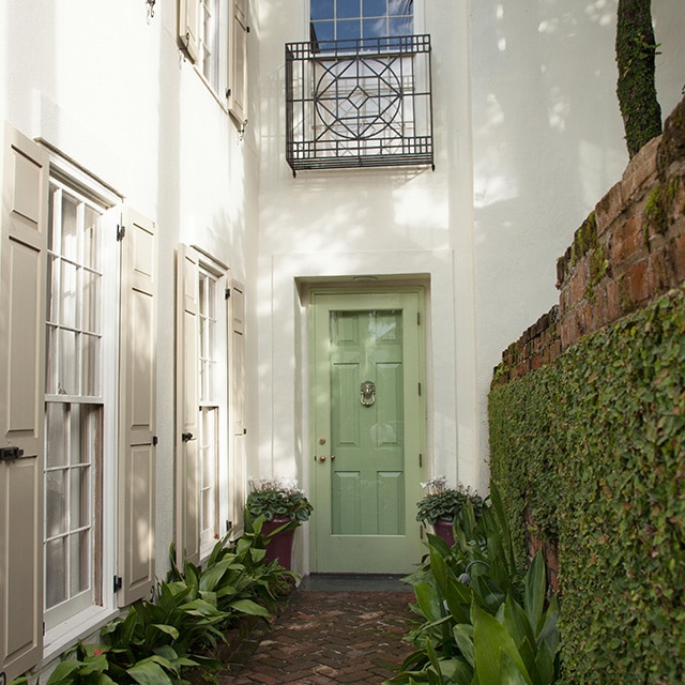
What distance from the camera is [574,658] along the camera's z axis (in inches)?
97.7

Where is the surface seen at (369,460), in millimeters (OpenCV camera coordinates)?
(258, 1116, 7812)

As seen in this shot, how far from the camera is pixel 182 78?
218 inches

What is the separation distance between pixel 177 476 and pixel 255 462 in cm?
231

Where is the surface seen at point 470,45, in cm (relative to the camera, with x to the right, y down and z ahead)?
(113, -263, 732)

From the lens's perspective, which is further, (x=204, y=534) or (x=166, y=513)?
(x=204, y=534)

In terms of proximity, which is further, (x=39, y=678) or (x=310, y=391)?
(x=310, y=391)

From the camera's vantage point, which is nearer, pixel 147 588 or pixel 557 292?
pixel 147 588

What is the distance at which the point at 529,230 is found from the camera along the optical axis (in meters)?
7.14

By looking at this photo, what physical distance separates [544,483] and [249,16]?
5657mm

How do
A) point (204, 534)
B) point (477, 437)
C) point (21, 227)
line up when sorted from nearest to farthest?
point (21, 227) < point (204, 534) < point (477, 437)

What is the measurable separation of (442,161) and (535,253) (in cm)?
123

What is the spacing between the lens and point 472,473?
7199mm

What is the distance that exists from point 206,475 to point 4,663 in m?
3.08

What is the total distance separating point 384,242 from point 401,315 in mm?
774

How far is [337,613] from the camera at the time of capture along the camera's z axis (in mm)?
6270

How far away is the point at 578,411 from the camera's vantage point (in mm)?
2492

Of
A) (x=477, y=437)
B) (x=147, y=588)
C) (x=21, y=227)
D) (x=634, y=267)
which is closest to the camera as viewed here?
(x=634, y=267)

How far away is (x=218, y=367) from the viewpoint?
6.39m

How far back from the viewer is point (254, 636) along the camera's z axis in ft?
18.2

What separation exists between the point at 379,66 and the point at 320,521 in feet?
14.1

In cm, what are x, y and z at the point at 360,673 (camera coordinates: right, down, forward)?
(10, 191, 477)

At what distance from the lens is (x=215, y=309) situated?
6.39 metres
